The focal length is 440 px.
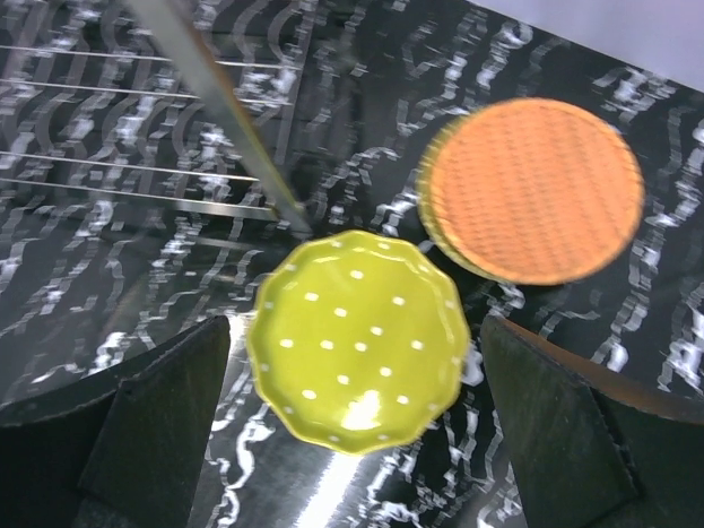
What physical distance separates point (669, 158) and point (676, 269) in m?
0.111

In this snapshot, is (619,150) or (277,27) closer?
(619,150)

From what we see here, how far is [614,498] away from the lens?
72mm

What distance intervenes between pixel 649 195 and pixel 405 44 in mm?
295

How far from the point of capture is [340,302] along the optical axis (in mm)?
416

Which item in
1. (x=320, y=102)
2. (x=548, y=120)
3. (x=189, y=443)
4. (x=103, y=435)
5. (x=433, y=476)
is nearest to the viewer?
(x=103, y=435)

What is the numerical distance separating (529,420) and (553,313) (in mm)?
324

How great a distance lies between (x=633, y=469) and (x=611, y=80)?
494 millimetres

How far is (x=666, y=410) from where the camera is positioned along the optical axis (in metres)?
0.068

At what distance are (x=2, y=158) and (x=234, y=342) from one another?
360mm

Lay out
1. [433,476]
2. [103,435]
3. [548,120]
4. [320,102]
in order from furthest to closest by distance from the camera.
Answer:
1. [320,102]
2. [548,120]
3. [433,476]
4. [103,435]

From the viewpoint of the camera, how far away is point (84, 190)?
1.609 ft

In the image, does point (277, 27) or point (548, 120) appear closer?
point (548, 120)

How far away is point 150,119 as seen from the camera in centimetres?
50.3

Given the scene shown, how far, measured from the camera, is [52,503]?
65 mm

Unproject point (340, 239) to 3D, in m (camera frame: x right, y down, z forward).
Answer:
(-0.010, -0.023, 0.417)

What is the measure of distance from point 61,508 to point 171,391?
0.037 metres

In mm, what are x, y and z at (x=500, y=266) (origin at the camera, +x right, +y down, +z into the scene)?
(129, 2, 383)

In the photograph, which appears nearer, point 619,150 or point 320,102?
point 619,150

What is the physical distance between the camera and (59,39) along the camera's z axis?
547mm

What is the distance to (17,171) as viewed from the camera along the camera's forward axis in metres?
0.507

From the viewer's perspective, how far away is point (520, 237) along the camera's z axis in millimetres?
393

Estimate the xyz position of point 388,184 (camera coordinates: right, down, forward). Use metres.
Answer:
(0.037, -0.080, 0.449)
